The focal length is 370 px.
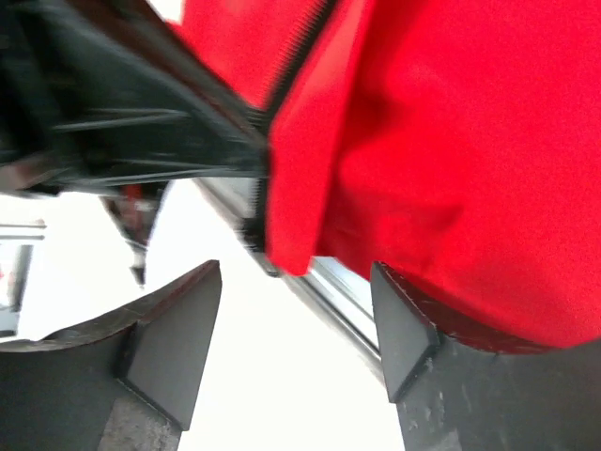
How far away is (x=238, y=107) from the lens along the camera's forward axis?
0.139 metres

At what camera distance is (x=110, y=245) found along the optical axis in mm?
460

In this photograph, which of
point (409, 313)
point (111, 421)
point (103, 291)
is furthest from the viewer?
point (103, 291)

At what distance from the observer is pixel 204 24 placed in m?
0.311

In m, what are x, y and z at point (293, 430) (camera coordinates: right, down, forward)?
(-0.010, 0.134, 0.236)

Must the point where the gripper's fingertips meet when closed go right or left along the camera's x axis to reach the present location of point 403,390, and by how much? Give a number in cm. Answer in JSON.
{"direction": "right", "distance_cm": 3.1}

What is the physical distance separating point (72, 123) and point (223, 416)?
0.240 m

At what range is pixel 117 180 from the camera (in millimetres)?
150

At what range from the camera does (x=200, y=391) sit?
0.306m

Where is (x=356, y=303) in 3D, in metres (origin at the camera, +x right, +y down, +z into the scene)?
(0.028, 0.047, 0.218)

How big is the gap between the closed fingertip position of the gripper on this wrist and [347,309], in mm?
85

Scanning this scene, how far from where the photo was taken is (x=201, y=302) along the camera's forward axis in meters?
0.122

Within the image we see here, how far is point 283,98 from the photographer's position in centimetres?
13.0

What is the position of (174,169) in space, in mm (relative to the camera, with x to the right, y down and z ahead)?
(-54, -21, 147)

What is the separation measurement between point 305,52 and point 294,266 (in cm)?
8.4

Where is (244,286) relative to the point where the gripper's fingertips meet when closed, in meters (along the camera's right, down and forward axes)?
(-0.042, 0.028, 0.126)

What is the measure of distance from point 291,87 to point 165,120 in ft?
0.163

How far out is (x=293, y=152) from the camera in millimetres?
131

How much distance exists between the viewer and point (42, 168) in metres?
0.147

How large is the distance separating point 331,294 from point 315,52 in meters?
0.148

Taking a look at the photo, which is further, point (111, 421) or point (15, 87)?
point (15, 87)

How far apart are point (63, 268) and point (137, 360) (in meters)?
0.607

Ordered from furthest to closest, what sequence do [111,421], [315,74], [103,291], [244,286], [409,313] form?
[103,291], [244,286], [315,74], [409,313], [111,421]

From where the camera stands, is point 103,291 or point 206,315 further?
point 103,291

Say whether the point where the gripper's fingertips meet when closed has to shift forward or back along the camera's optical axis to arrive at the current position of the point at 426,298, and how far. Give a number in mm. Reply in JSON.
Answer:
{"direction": "back", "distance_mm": 46}

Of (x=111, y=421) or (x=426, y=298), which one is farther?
(x=426, y=298)

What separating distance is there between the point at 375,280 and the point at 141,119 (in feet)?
0.351
